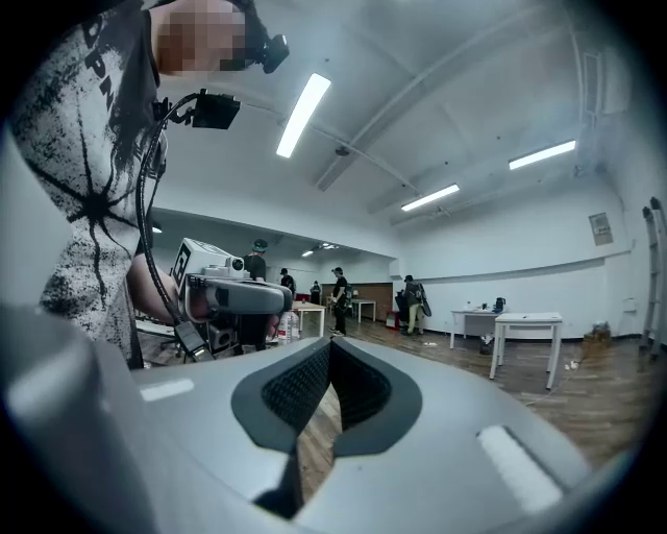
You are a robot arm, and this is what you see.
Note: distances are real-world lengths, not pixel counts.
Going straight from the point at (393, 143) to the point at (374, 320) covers 507 cm.
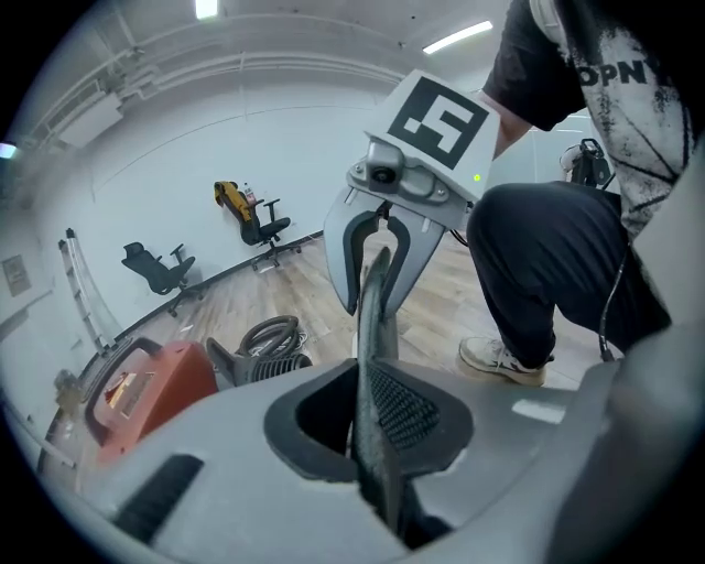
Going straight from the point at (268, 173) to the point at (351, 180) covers 298 cm.
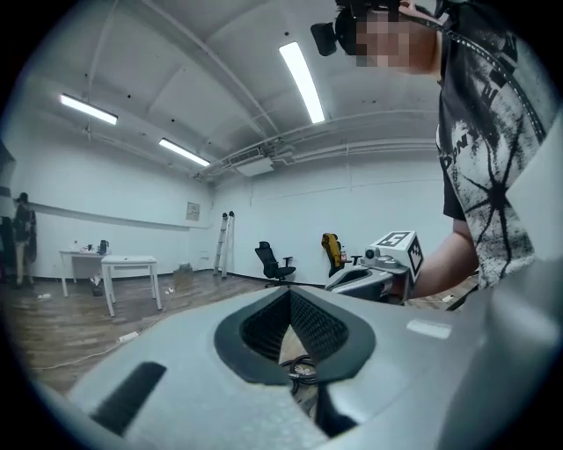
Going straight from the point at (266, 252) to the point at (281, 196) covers 159 cm.
